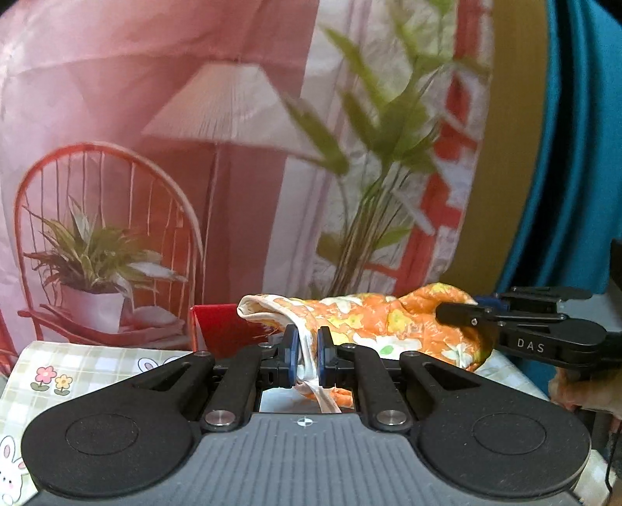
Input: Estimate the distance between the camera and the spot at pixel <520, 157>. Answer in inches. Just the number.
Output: 20.2
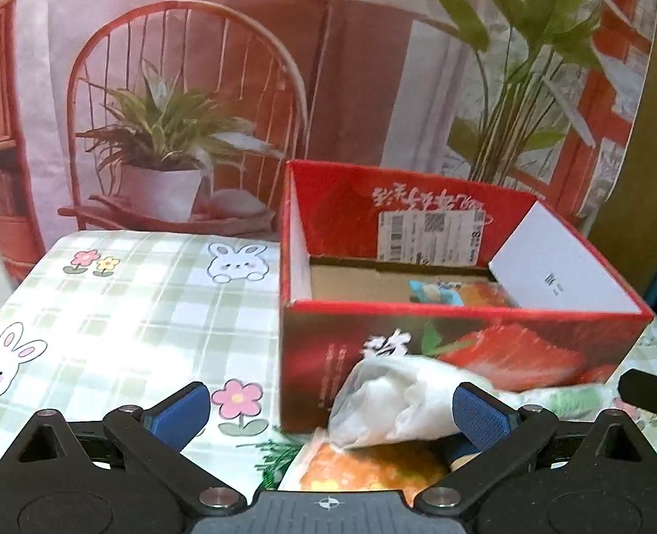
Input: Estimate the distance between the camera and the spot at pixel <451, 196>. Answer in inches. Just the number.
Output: 15.3
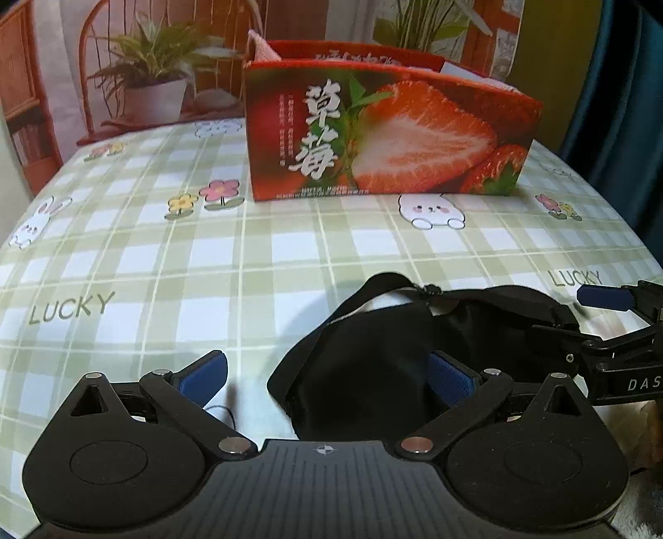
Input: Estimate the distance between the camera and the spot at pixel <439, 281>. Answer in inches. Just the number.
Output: 8.5
